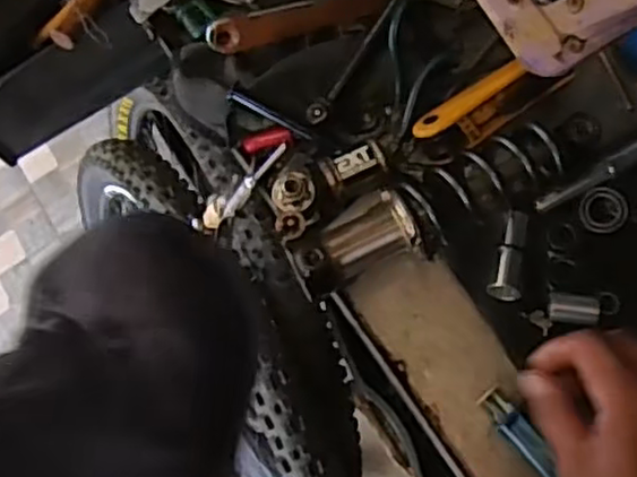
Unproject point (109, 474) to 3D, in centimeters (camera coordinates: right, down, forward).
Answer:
(-7.7, 8.7, 29.8)

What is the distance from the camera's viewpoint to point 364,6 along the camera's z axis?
22.49 inches

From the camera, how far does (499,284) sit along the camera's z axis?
51.9 cm

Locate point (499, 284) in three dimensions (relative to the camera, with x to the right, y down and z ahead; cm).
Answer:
(12.2, 3.0, 51.9)

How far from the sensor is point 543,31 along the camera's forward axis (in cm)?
25.7

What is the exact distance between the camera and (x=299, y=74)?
56.5 cm

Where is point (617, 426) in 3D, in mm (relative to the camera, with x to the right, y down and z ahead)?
(148, 93, 385)

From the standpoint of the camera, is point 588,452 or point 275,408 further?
point 275,408

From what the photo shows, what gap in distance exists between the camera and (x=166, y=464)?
309mm

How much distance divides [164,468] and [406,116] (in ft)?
1.071

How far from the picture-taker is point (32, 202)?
63.01 inches

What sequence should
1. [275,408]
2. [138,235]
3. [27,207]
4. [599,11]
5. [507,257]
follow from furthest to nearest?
[27,207]
[275,408]
[507,257]
[138,235]
[599,11]

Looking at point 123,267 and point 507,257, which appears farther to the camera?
point 507,257

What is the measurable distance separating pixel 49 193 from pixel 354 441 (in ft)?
3.199

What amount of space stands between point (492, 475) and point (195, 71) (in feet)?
1.194

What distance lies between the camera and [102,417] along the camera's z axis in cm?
30.0

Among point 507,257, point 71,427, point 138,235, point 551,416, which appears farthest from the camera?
point 507,257

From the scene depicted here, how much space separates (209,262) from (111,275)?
4.5 centimetres

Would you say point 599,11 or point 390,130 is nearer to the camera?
point 599,11

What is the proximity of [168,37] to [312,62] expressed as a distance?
130mm

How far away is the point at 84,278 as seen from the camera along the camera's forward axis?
370 millimetres

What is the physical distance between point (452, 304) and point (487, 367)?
0.166 feet

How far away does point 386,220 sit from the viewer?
0.510 m
